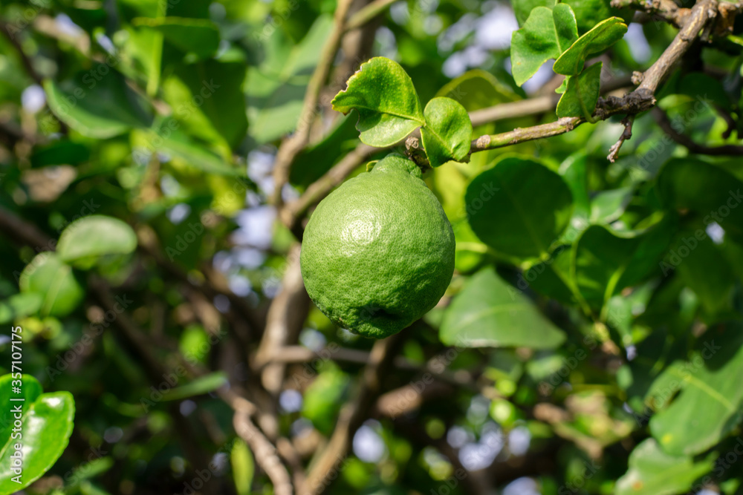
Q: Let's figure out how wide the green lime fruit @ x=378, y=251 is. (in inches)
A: About 2.3in
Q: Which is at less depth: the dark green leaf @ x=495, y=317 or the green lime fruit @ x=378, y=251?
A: The green lime fruit
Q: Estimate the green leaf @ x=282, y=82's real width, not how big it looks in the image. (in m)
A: About 0.032m
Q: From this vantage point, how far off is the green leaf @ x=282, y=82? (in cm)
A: About 46.5cm
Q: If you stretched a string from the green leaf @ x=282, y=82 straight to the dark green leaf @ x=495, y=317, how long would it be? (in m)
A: About 0.186m
